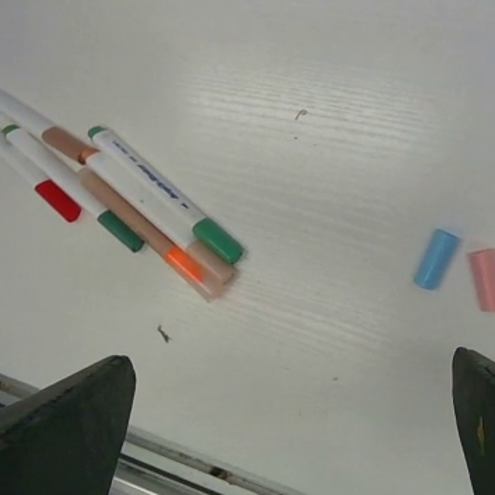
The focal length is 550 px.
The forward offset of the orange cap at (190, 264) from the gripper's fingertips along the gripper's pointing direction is 14.2 cm.
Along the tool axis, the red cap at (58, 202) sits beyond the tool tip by 19.5 cm.
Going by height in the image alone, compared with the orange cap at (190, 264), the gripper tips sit lower.
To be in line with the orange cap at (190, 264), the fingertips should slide 6.5 cm to the left.
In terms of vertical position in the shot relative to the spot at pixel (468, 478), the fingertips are further up.
